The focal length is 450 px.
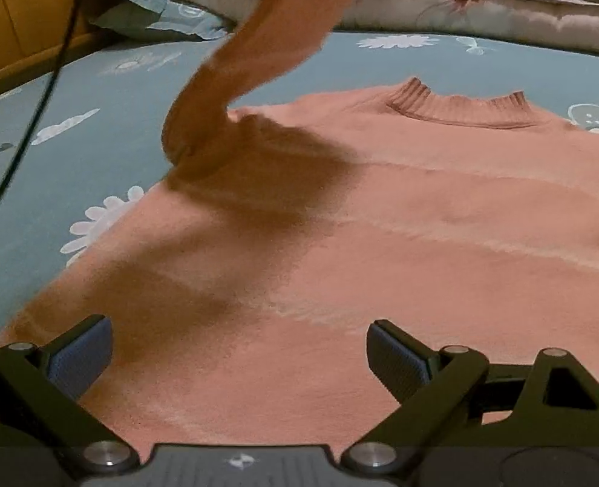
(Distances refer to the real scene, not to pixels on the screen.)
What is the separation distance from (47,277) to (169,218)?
0.369 ft

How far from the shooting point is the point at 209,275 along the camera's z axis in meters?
0.286

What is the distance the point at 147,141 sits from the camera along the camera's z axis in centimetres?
50.3

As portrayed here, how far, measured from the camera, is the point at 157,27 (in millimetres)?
1004

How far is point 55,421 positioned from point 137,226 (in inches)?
11.82

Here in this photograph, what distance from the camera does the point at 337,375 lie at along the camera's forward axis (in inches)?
8.43

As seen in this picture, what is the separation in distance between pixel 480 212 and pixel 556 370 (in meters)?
0.237

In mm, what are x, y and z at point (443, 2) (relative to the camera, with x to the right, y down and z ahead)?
(280, -437, 717)

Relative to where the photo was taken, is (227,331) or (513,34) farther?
(513,34)

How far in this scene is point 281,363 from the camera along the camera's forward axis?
22.5cm

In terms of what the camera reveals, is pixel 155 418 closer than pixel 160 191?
Yes

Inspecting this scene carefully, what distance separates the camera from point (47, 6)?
954 mm

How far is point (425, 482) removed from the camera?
0.050 m

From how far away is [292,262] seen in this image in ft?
0.936

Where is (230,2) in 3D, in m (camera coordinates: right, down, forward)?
(-0.153, -0.577, 0.959)

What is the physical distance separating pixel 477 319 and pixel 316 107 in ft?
1.039

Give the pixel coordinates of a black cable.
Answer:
[20, 153]

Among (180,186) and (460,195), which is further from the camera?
(180,186)

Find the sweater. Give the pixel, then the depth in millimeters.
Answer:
[408,239], 287 millimeters
